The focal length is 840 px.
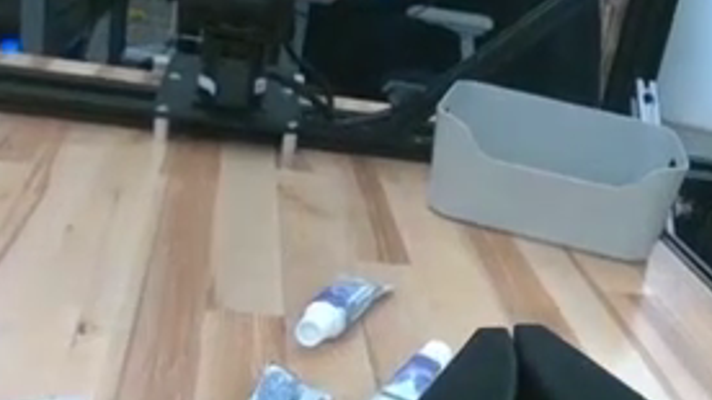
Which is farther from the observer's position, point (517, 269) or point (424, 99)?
point (424, 99)

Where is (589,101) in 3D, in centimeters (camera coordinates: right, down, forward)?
(22.8, -9.6, 79.6)

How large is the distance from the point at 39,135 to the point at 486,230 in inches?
14.26

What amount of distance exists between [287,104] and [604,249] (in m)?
0.312

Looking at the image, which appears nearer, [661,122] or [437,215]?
[437,215]

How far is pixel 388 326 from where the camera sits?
491 millimetres

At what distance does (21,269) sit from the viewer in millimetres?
490

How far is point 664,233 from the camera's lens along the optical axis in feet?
2.325

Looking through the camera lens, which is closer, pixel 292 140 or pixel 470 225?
pixel 470 225

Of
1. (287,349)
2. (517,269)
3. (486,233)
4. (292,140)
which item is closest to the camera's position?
(287,349)

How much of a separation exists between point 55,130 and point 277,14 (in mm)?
204

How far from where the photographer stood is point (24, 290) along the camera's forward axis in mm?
469

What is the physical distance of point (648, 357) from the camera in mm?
504

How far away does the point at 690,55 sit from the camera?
3770 millimetres

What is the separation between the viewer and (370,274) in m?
0.550

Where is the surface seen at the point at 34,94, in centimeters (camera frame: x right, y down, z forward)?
(-27.1, -9.0, 74.2)

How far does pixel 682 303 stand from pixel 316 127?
0.361 m

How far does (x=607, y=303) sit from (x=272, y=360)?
0.825ft

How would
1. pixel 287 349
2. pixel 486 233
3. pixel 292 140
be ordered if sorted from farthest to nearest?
pixel 292 140
pixel 486 233
pixel 287 349

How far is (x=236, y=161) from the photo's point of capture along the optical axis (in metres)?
0.707

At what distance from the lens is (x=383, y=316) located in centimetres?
50.3

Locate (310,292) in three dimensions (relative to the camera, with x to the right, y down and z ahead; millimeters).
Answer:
(-26, 56, 514)
